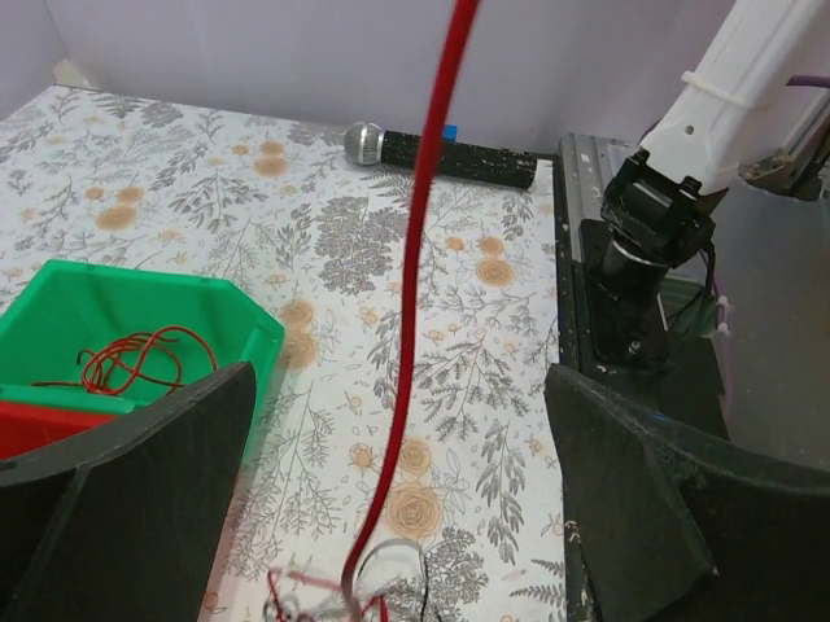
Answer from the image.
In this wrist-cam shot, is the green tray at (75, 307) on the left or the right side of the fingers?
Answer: left
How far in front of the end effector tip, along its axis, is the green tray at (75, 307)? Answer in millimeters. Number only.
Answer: 177
